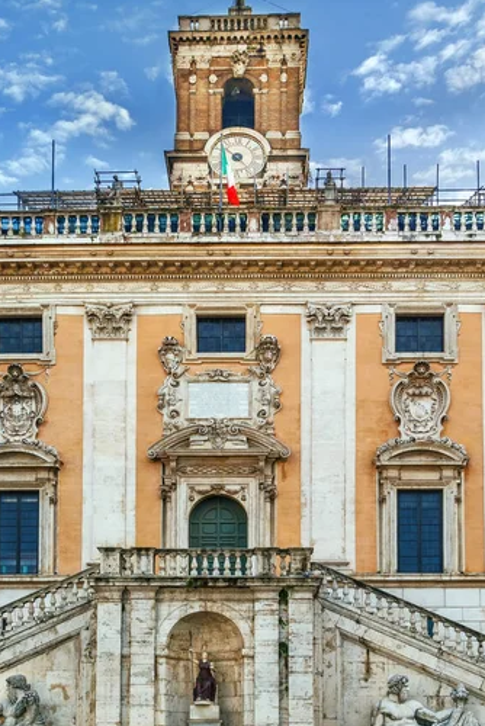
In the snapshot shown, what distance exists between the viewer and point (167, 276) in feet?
135

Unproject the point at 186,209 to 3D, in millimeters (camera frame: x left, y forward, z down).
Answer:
(1388, 41732, -3803)

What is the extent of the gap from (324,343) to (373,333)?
1222mm

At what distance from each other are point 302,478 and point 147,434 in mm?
3876

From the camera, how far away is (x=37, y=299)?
135ft

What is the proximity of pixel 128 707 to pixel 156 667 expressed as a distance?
38.4 inches

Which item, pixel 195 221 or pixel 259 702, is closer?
pixel 259 702

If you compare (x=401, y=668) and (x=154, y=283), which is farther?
(x=154, y=283)

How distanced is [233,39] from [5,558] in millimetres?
19870

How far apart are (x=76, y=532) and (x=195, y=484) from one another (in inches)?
120

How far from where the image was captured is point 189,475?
131ft

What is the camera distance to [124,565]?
3395 centimetres

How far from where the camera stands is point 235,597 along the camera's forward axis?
3397cm

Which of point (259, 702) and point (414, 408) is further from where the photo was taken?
point (414, 408)

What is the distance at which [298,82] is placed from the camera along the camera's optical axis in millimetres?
51989

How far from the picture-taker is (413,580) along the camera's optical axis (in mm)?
39102

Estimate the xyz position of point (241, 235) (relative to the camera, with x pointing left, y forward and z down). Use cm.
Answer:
(2, 4133, -312)

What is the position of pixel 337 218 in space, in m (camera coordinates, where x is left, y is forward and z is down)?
(-2.34, 41.49, -3.56)

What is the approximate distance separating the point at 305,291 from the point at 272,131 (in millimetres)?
11864

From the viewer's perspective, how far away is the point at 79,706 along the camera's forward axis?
113ft

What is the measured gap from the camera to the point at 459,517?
130 feet
